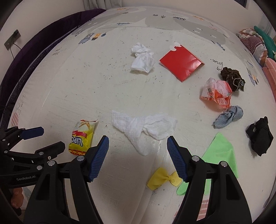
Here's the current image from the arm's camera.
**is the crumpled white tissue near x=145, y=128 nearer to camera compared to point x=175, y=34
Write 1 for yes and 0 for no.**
1

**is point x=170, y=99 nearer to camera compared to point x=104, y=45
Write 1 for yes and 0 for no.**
1

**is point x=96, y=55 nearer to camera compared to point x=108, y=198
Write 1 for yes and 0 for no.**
0

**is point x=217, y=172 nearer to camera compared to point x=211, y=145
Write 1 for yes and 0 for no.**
1

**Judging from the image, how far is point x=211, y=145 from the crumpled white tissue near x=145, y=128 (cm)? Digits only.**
15.8

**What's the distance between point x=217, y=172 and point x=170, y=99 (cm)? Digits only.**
19.5

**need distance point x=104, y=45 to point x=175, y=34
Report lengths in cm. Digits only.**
29.8

